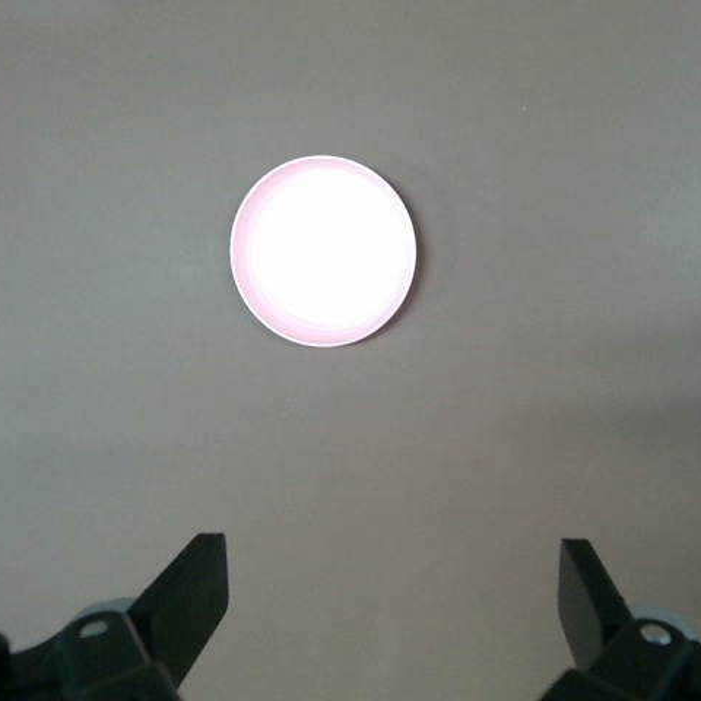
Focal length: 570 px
the pink plate near x=323, y=237 - width: 19.8 cm.
camera-to-pink plate near x=323, y=237 distance: 60.9 cm.
